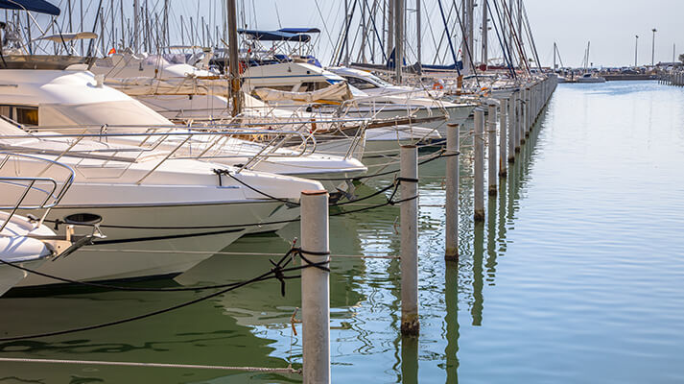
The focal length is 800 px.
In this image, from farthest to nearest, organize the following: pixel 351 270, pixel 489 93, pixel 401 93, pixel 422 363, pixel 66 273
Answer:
1. pixel 489 93
2. pixel 401 93
3. pixel 351 270
4. pixel 66 273
5. pixel 422 363

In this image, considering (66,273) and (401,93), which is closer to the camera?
(66,273)

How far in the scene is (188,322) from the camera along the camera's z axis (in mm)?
8500

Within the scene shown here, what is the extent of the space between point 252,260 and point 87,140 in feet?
9.25

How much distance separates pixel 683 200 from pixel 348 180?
24.4ft

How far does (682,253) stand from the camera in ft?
36.7

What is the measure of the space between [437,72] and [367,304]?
3045 centimetres

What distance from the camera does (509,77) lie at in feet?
161

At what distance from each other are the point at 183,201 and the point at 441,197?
8907mm

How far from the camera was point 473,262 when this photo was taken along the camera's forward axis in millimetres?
11094

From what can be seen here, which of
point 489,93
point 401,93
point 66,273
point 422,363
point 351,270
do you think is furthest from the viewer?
point 489,93

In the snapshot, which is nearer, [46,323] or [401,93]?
[46,323]

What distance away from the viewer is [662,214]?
46.6 ft

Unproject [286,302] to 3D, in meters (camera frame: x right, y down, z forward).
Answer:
(-0.65, 1.28, 9.26)

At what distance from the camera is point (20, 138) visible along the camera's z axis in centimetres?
1012

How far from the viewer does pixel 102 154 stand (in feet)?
32.1

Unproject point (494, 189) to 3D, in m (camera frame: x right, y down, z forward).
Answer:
(3.05, -0.05, 15.95)

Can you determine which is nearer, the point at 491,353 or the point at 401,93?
the point at 491,353

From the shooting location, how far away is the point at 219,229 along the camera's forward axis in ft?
30.4

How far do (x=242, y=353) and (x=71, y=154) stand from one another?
340 cm

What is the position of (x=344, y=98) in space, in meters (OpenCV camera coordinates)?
(0.08, -2.60, 22.16)

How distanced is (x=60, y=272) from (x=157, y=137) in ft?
11.5

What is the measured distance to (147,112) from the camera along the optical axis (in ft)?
41.3
